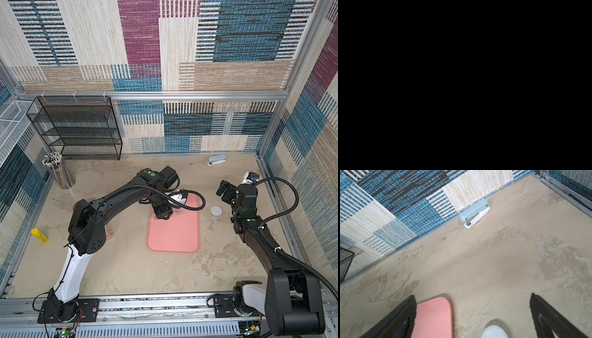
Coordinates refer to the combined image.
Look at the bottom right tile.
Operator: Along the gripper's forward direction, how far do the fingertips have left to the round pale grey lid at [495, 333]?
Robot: Around 0.06 meters
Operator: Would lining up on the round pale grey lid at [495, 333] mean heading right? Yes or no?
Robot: Yes
